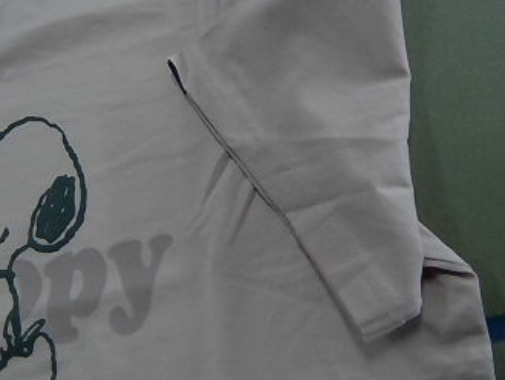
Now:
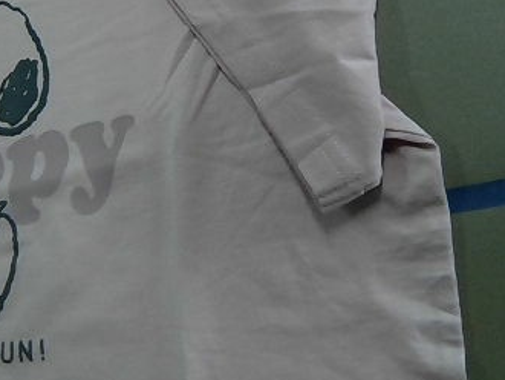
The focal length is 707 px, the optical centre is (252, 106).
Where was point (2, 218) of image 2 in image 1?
[40, 337]
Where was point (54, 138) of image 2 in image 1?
[91, 256]
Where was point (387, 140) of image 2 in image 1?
[426, 268]
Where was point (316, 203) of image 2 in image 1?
[357, 331]
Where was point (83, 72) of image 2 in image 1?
[120, 190]
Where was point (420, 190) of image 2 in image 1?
[460, 319]
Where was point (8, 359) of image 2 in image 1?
out of view
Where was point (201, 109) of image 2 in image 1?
[238, 230]
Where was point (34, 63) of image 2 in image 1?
[71, 180]
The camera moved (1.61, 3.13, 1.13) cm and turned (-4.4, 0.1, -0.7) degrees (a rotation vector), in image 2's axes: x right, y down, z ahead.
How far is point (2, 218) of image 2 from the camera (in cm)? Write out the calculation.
Same point in image 1: (40, 337)
Lens distortion: small
Corrected for the turn = (40, 337) rotated by (4.4, -0.1, 0.7) degrees = (41, 276)
Disparity in y = 276 - 218 = 58 px
Pixels from centre = 276 - 106 = 170 px
Depth = (focal length · move down - pixels from centre · move ahead) / disparity = (707 · 3.13 - 170 · 1.13) / 58 = (2212.91 - 192.1) / 58 = 2020.81 / 58 = 34.8 cm
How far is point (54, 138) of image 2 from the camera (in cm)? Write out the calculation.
Same point in image 1: (91, 256)
Lens distortion: small
Corrected for the turn = (91, 256) rotated by (4.4, -0.1, 0.7) degrees = (90, 198)
Disparity in y = 198 - 138 = 60 px
Pixels from centre = 198 - 106 = 92 px
Depth = (focal length · move down - pixels from centre · move ahead) / disparity = (707 · 3.13 - 92 · 1.13) / 60 = (2212.91 - 103.96) / 60 = 2108.95 / 60 = 35.1 cm
